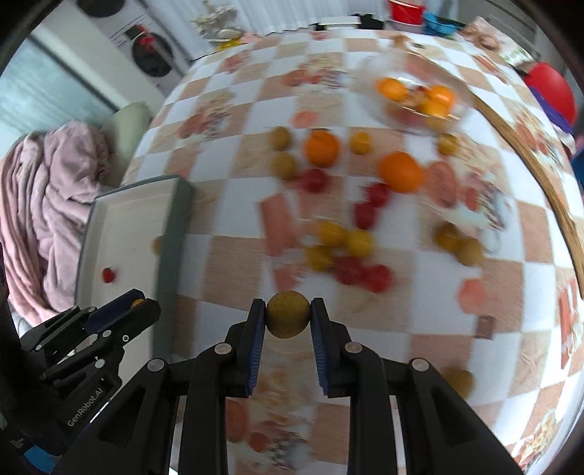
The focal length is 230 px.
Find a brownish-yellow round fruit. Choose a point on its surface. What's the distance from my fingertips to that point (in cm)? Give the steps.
Where the fingertips would meet: pixel (288, 311), depth ≈ 12.9 cm
Brownish-yellow round fruit: pixel (287, 319), depth ≈ 10.8 cm
Ahead = object depth - fingertip depth = 10.8 - 12.9 = -2.1 cm
Right of the fingertips ≈ -0.1 cm
Down from the fingertips ≈ -0.2 cm
Straight-line distance = sqrt(ahead^2 + right^2 + down^2) = sqrt((-2.1)^2 + (-0.1)^2 + (-0.2)^2) = 2.1 cm
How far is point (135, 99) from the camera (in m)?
0.824
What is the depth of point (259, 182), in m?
0.220
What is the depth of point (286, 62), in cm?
27.6
